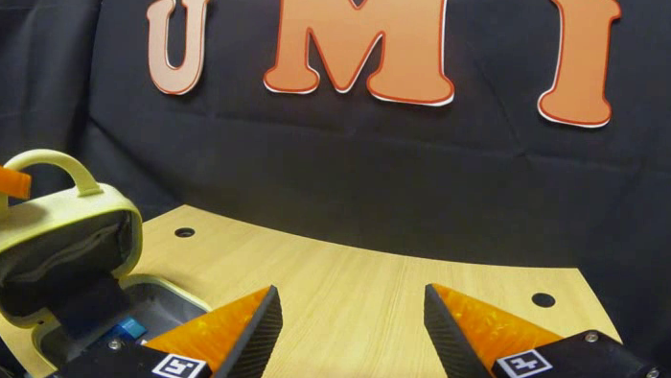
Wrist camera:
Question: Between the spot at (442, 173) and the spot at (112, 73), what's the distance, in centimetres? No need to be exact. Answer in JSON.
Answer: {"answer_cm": 96}

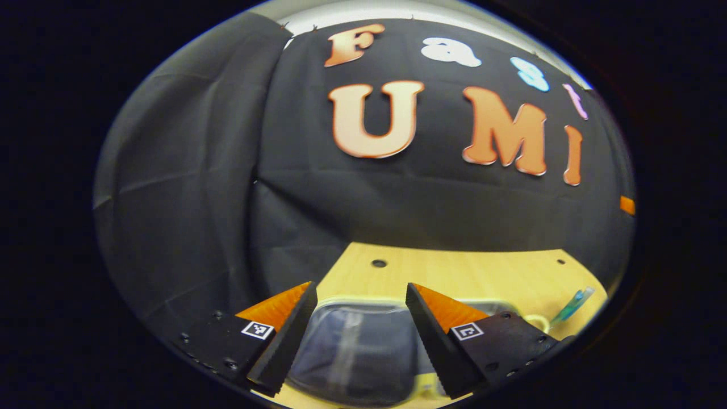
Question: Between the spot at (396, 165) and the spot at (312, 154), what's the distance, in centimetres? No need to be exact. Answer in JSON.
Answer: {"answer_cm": 32}

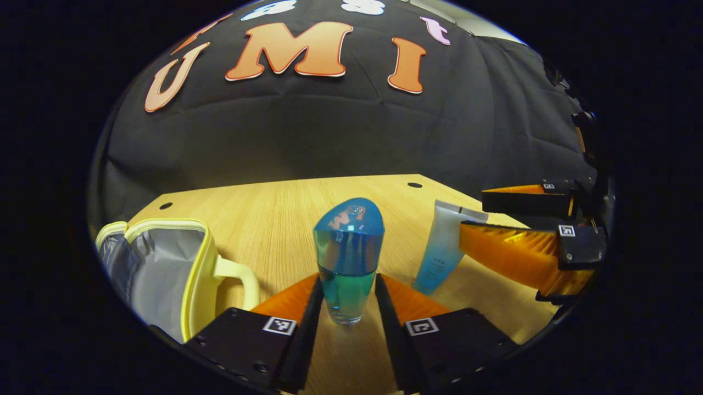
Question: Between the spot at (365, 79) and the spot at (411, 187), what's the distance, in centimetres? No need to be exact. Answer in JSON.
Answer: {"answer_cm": 45}

